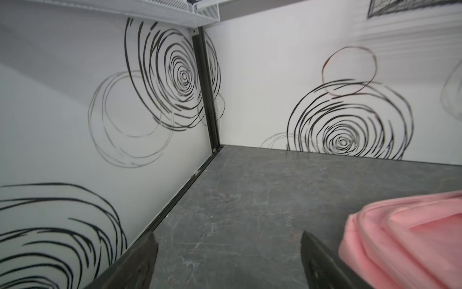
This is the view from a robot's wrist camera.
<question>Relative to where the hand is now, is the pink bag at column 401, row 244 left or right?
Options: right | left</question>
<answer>right</answer>
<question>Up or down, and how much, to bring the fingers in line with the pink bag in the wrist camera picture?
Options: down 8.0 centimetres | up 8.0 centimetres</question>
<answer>down 8.0 centimetres</answer>
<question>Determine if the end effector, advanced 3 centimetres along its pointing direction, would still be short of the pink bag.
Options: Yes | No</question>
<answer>Yes</answer>
